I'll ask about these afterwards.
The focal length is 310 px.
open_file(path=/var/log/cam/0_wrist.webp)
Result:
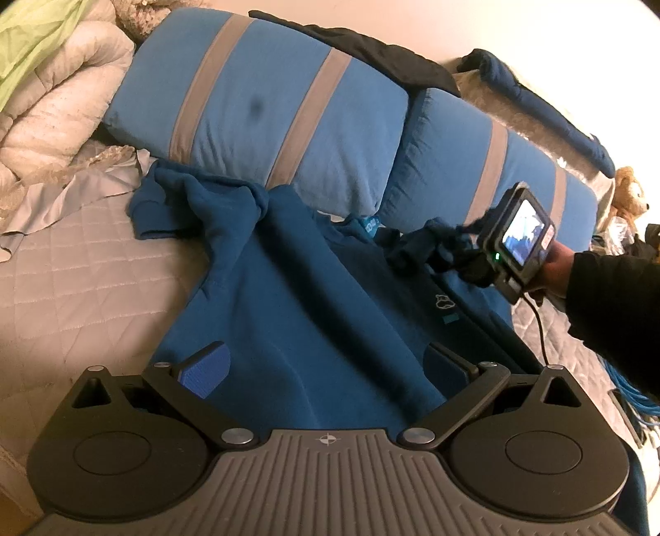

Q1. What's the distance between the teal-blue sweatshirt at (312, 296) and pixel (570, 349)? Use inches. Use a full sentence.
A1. The 3D distance between the teal-blue sweatshirt at (312, 296) and pixel (570, 349) comes to 21.9 in.

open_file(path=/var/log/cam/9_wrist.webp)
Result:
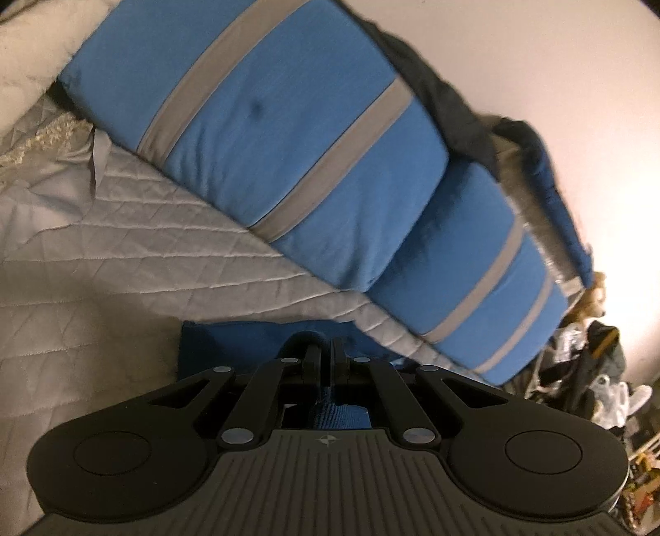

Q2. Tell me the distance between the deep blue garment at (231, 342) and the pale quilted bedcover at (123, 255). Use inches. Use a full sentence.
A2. distance from the deep blue garment at (231, 342) to the pale quilted bedcover at (123, 255) is roughly 5.6 in

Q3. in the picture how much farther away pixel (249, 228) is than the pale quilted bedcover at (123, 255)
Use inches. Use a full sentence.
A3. From the viewpoint, pixel (249, 228) is farther than the pale quilted bedcover at (123, 255) by approximately 6.6 in.

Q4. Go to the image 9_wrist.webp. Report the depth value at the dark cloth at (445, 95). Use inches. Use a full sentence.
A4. Relative to the camera, the dark cloth at (445, 95) sits at a depth of 18.4 in.

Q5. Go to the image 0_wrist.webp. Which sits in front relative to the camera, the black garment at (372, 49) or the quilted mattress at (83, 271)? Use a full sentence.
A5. Between the black garment at (372, 49) and the quilted mattress at (83, 271), the lens is nearest to the quilted mattress.

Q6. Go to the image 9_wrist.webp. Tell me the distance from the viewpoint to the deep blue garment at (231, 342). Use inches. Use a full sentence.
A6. The deep blue garment at (231, 342) sits 10.6 in from the camera.

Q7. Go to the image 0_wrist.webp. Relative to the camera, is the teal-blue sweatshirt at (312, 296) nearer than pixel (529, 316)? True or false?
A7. true

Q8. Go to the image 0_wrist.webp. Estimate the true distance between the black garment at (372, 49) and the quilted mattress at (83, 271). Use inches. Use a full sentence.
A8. The quilted mattress at (83, 271) lies at a distance from the black garment at (372, 49) of about 25.3 in.

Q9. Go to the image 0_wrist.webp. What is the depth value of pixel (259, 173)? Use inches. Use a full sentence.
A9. The distance between the lens and pixel (259, 173) is 20.7 in.

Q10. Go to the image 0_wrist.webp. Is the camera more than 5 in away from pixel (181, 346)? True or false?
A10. true

